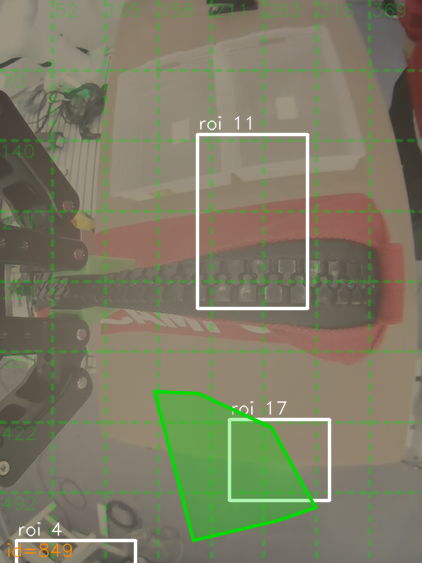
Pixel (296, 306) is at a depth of 8.4cm.
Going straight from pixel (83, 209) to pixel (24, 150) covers 81.1cm.
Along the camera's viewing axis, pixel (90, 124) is 83.4cm out.
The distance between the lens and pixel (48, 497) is 183.6cm.
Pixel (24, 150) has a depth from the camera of 7.9cm.
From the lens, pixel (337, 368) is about 46.7cm away.
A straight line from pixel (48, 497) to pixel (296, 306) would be 270.4cm long.
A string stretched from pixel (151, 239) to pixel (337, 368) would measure 41.9cm.
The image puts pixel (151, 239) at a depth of 16.3cm.
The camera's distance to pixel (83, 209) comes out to 82.0cm.
